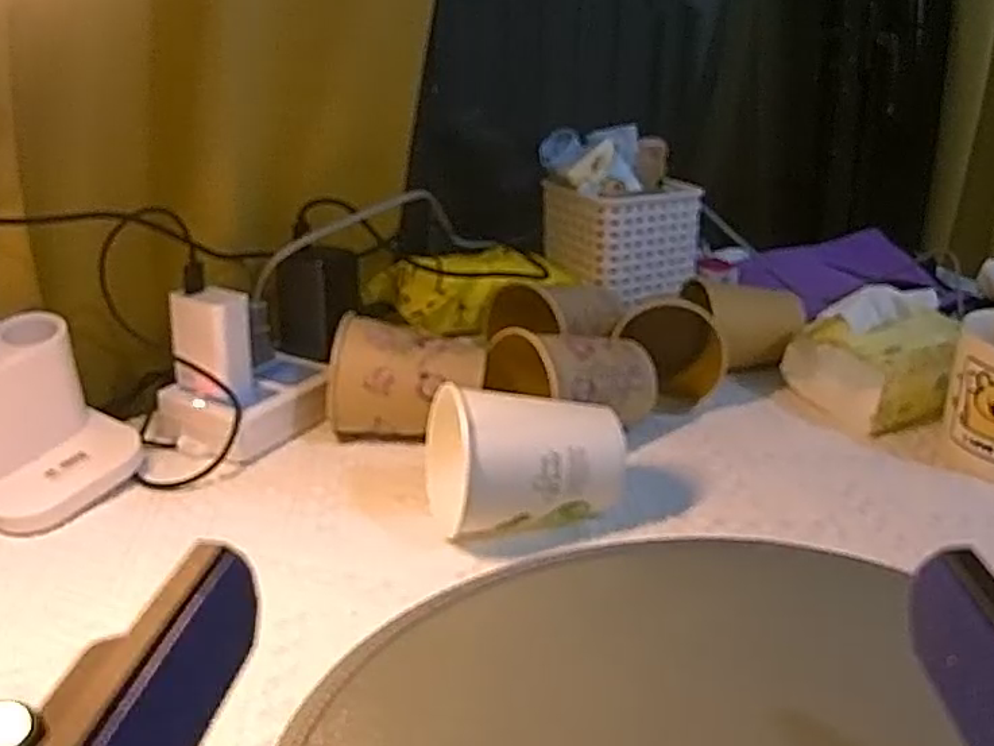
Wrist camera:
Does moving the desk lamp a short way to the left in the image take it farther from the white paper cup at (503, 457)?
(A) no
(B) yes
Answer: (B) yes
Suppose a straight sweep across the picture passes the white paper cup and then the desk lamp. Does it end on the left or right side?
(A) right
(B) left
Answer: (B) left
